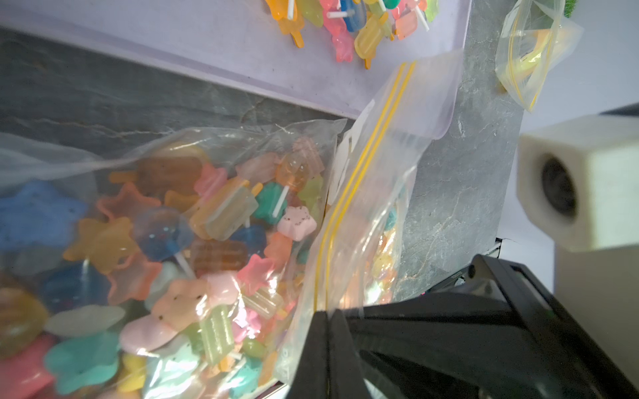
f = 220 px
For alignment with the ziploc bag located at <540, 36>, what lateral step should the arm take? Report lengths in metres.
0.299 metres to the right
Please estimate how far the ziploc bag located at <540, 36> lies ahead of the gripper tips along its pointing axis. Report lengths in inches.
11.9 inches
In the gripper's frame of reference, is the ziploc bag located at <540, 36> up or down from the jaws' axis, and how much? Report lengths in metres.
0.133 metres up
